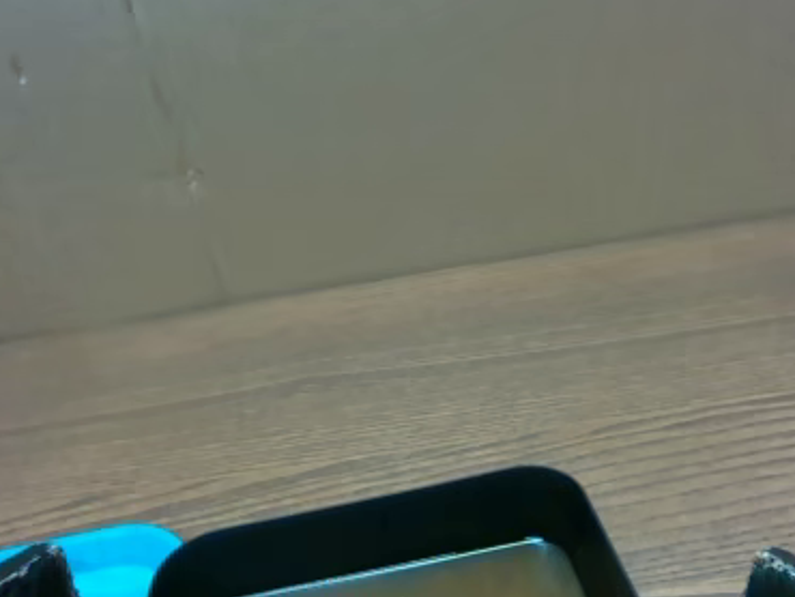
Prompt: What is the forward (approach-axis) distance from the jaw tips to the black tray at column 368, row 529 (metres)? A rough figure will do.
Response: Around 0.18 m to go.

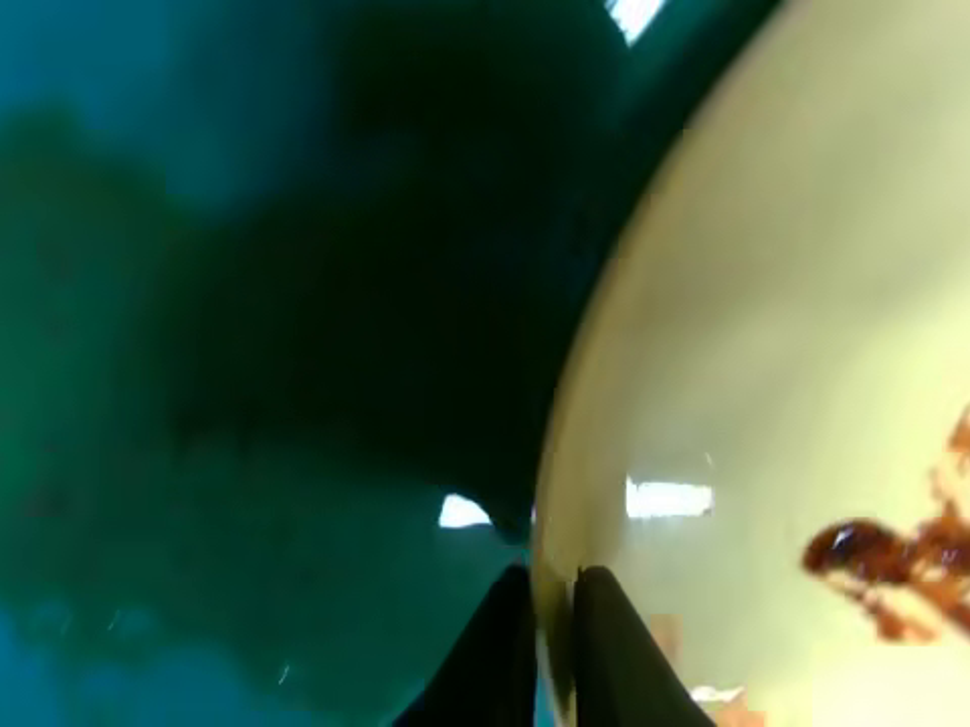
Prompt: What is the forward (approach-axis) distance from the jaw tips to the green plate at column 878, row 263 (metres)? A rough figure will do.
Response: Around 0.02 m to go.

